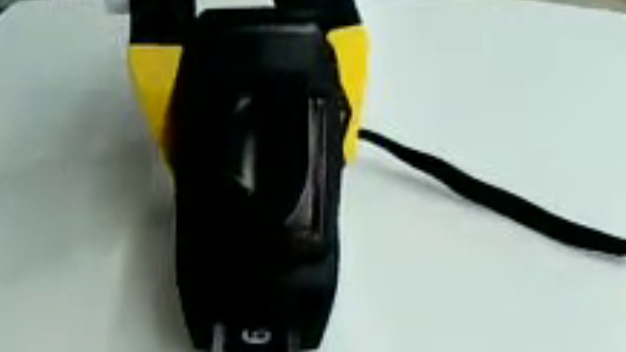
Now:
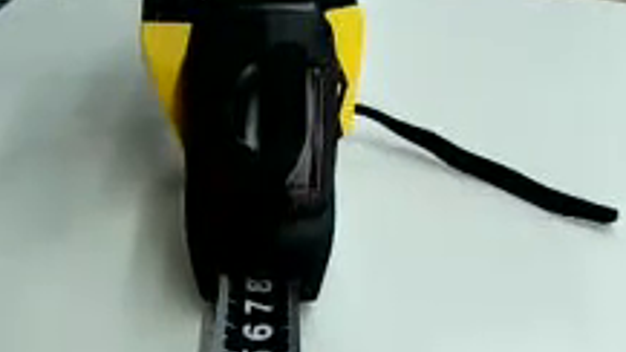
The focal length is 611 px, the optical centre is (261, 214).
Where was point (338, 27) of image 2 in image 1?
[341, 49]
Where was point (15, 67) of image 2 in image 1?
[3, 85]
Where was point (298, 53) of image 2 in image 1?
[298, 82]
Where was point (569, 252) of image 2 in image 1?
[581, 278]
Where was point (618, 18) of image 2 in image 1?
[619, 30]
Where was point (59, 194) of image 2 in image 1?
[44, 227]
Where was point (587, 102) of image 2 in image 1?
[597, 122]
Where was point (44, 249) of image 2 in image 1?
[27, 288]
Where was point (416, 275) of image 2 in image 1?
[425, 318]
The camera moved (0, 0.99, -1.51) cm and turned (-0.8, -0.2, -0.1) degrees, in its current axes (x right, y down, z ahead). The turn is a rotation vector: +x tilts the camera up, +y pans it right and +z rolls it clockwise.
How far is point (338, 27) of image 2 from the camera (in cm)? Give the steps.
In image 1: (341, 49)
Lens distortion: too large to triangulate
Estimated depth: about 22.2 cm
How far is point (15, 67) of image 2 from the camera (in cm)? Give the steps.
In image 1: (3, 85)
Lens distortion: too large to triangulate
Estimated depth: about 36.2 cm
